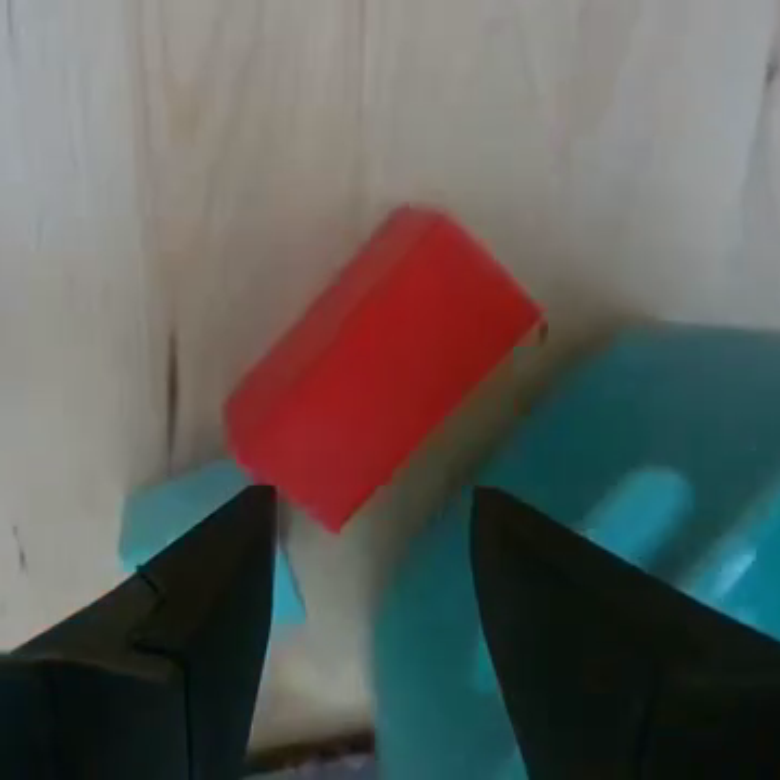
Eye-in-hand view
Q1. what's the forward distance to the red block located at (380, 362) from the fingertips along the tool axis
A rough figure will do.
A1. About 0.04 m.

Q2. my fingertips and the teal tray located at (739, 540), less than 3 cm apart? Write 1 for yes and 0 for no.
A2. 0

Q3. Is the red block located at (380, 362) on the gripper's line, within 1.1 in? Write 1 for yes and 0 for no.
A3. 1

